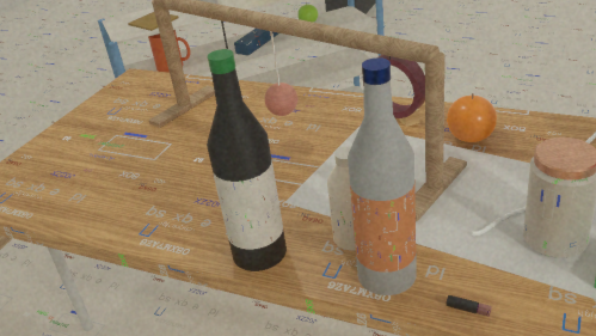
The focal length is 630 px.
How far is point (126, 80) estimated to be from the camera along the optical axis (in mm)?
1402

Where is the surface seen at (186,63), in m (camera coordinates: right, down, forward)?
(-0.325, -0.304, 1.832)

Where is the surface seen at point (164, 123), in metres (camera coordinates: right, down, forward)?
(-0.257, -0.085, 1.209)

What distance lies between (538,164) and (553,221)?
0.076 meters

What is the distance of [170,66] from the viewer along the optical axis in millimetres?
1196

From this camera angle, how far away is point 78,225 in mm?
983

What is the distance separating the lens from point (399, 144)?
2.238ft

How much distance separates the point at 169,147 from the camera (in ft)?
3.751

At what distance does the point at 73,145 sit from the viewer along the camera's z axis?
46.86 inches

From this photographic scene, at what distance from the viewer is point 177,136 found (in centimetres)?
117.2

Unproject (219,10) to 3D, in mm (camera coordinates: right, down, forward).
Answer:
(-130, -260, 1031)

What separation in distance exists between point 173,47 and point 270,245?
51.3cm

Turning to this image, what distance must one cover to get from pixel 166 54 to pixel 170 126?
0.136 metres

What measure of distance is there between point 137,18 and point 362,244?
1244mm

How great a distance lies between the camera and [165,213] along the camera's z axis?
3.222ft

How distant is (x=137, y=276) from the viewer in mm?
1999
